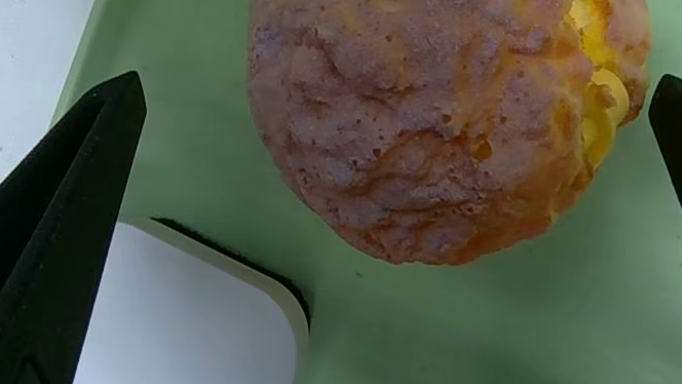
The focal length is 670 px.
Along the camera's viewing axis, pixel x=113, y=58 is 174 millimeters out.
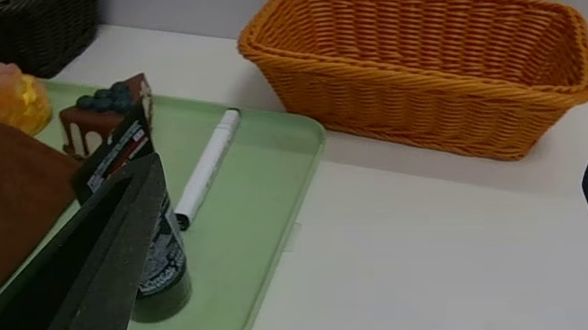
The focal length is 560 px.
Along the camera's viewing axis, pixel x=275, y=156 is 485 millimeters out.
